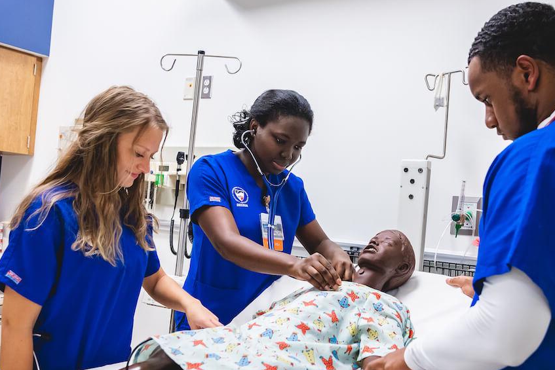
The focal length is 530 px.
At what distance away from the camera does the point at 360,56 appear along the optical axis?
2.94 m

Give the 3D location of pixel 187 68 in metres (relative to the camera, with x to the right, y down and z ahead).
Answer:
(-0.61, -0.79, 3.70)

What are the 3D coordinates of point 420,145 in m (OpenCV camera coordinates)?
(0.74, -0.21, 2.68)

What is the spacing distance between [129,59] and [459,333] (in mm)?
3659

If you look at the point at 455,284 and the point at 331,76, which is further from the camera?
the point at 331,76

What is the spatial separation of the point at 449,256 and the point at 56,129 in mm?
3211

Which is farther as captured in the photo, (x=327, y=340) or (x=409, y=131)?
(x=409, y=131)

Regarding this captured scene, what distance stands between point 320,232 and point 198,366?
1014mm

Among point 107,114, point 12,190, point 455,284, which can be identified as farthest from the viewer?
point 12,190

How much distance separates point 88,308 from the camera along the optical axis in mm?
1361

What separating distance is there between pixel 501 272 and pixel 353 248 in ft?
6.72

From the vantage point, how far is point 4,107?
4.15m

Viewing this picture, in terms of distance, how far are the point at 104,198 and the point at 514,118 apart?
992 mm

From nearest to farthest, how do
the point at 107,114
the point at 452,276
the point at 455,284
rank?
the point at 107,114 < the point at 455,284 < the point at 452,276

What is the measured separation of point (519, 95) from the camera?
951 mm

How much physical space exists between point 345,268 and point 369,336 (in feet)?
1.31

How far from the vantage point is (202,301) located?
72.2 inches

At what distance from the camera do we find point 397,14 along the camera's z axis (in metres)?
2.82

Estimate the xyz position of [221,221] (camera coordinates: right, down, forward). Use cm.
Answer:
(-17, 12, 170)

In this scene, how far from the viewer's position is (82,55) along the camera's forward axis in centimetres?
425

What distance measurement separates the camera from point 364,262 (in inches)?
75.5

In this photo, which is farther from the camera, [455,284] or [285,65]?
[285,65]

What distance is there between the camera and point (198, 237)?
1918 mm
